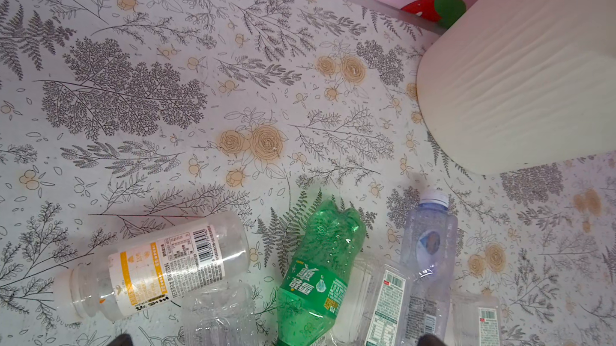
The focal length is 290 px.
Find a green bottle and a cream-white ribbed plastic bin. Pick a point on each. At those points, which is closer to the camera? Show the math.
Green bottle: at (314, 286), depth ~ 26.3 cm
Cream-white ribbed plastic bin: at (537, 90), depth ~ 29.5 cm
Comparison: 26.3 < 29.5
Closer to the camera: green bottle
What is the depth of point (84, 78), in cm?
29.5
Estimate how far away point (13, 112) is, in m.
0.270
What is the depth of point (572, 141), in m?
0.310
